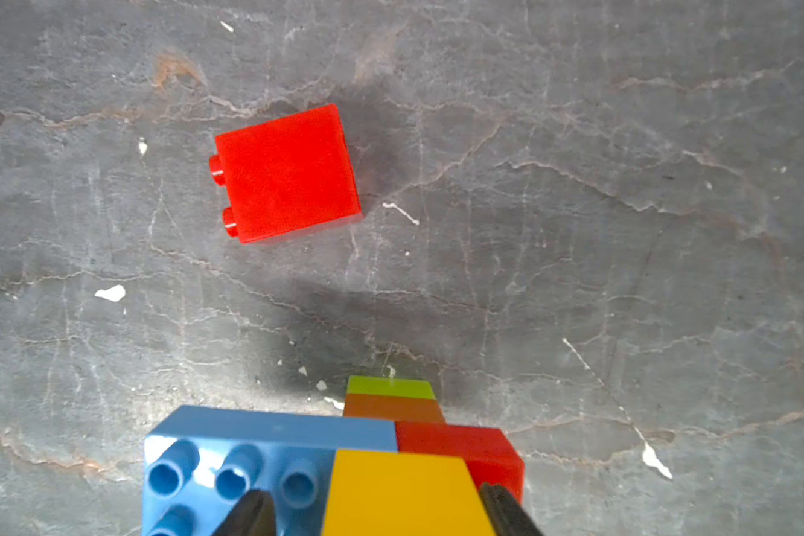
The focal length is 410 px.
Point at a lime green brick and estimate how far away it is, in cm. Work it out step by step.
Location: (364, 385)
Endpoints: (347, 384), (432, 389)
Apparent size = √((432 − 347)² + (389 − 384)²) = 85 px
Real size ≈ 3.2 cm
Depth = focal length × real size ÷ apparent size = 410 × 3.2 ÷ 85 = 15.4 cm
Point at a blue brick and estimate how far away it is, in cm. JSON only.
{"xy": [215, 453], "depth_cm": 10.3}
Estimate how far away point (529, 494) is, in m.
0.161
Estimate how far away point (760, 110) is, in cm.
15.1
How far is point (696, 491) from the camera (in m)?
0.160
